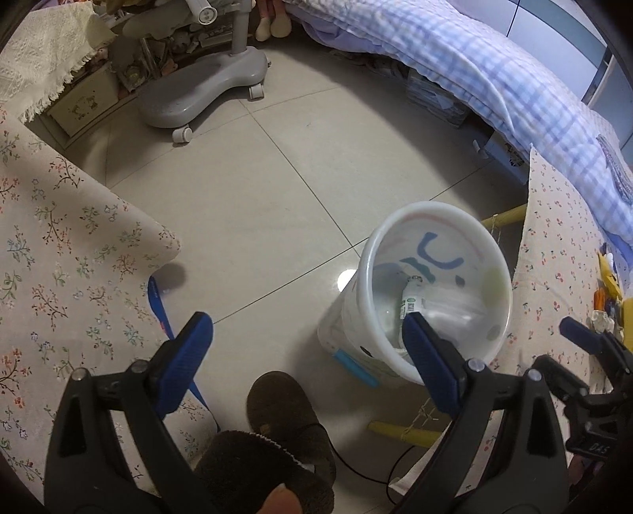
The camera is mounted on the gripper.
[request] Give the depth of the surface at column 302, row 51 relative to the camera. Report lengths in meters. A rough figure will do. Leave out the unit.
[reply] 0.98
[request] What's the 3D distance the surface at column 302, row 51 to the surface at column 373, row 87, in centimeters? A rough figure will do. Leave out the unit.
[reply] 50
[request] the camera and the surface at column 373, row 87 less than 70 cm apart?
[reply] no
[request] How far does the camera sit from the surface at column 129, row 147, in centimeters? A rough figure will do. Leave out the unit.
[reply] 70
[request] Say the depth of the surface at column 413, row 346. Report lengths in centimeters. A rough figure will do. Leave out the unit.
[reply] 9
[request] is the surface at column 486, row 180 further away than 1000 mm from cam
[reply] no
